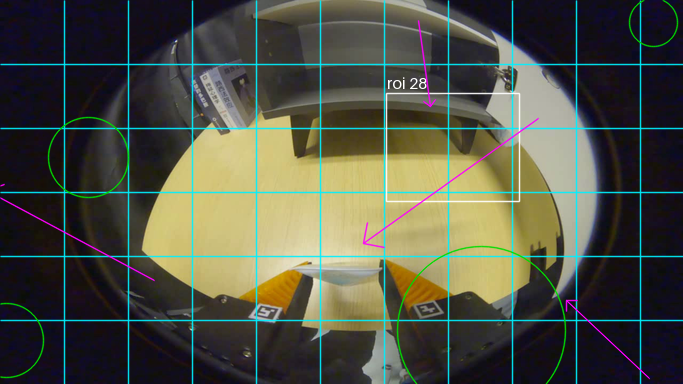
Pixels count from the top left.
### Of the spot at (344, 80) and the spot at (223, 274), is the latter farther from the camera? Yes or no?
No

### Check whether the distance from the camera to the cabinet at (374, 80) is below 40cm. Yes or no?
Yes

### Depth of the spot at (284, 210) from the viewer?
Approximately 24.3cm

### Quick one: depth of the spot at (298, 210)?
Approximately 24.1cm

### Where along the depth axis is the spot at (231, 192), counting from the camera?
Approximately 26.7cm

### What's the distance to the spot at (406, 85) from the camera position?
Approximately 21.6cm

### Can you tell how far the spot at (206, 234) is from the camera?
Approximately 22.7cm

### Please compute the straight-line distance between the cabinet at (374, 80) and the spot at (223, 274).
Approximately 43.4cm

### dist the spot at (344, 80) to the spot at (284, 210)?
Approximately 26.2cm

